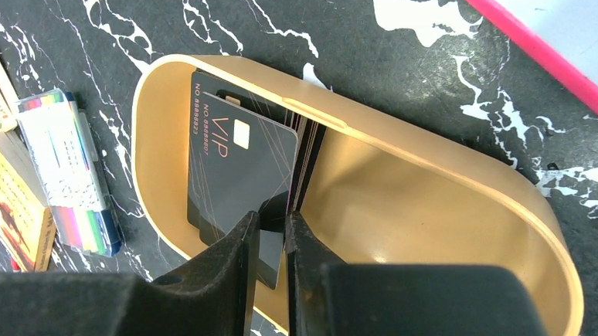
Is the tan tray @ (x=414, y=200) leftward or rightward of the gripper? Answer: I'd say right.
Give me the depth of the tan tray @ (x=414, y=200). Answer: Its depth is about 14.2 cm.
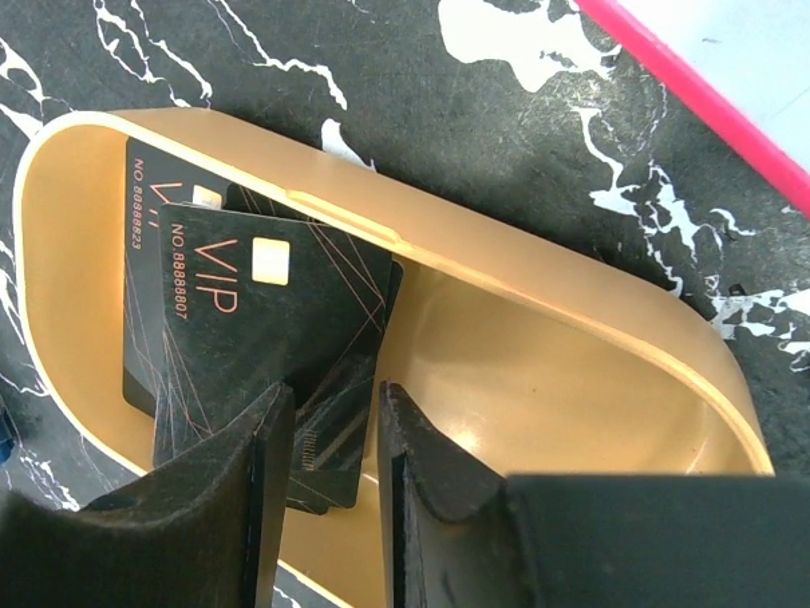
Is the dark VIP credit card @ (x=276, y=284) leftward or rightward of the gripper? Answer: I'd say left.
Give me the depth of the dark VIP credit card @ (x=276, y=284). Answer: Its depth is about 14.0 cm.
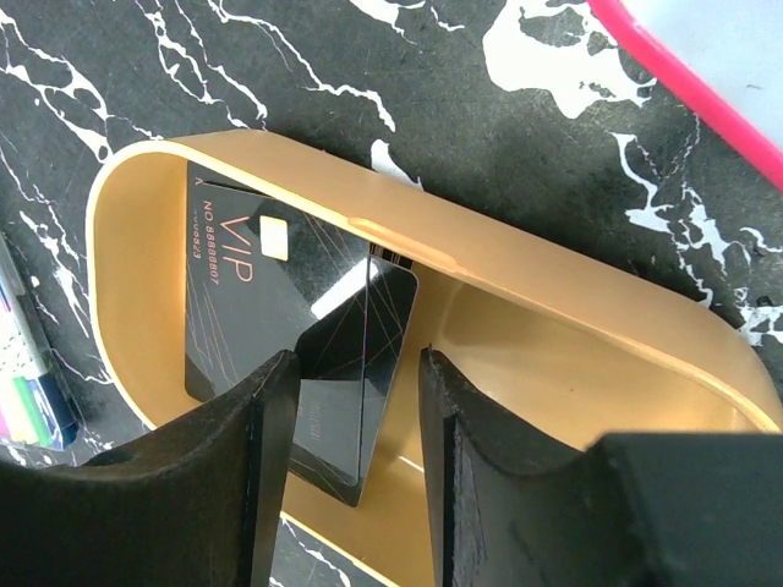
Is the tan tray @ (x=532, y=294) leftward or rightward of the gripper? Answer: I'd say right.
Give me the depth of the tan tray @ (x=532, y=294). Answer: Its depth is about 10.1 cm.
